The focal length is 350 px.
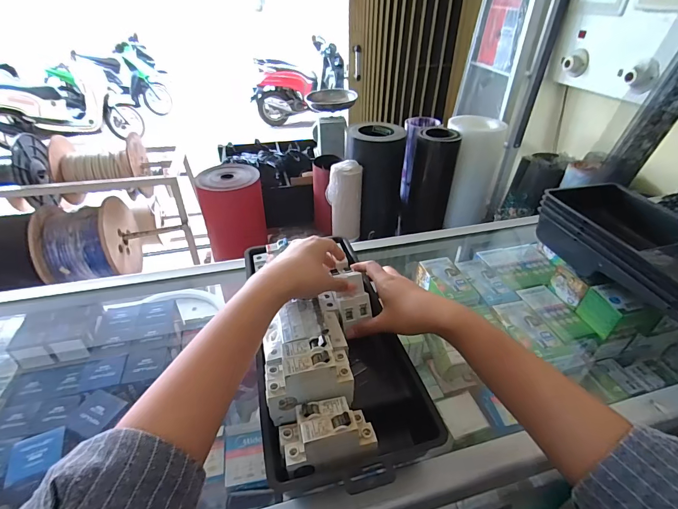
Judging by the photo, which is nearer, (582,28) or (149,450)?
(149,450)

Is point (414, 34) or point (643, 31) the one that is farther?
point (414, 34)

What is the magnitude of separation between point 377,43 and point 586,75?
1192mm

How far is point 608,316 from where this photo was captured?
53.0cm

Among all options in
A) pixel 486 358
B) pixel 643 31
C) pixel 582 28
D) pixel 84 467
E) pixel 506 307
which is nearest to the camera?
pixel 84 467

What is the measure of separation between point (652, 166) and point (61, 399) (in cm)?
186.3

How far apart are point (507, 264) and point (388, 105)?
2003 mm

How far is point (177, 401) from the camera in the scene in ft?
0.752

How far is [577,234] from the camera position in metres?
0.543

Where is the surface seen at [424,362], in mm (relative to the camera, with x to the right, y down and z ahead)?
(139, 175, 573)

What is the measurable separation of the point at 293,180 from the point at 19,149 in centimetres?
102.4

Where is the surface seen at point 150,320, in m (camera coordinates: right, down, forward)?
(-0.293, 0.104, 0.547)

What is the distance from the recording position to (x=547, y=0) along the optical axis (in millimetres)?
1523

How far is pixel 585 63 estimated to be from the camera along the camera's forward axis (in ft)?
4.810

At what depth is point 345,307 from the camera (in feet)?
1.308

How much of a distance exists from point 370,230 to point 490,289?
34.47 inches

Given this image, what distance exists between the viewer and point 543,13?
153.3 centimetres

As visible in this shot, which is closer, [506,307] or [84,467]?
[84,467]

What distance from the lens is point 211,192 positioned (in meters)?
1.341

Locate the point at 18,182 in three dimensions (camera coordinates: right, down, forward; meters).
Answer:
(-1.180, -0.266, 1.294)

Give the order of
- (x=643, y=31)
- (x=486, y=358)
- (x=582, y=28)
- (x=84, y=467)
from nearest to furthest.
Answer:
(x=84, y=467) → (x=486, y=358) → (x=643, y=31) → (x=582, y=28)

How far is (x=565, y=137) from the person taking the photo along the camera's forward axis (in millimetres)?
1708

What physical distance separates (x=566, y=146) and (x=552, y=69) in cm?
35.7
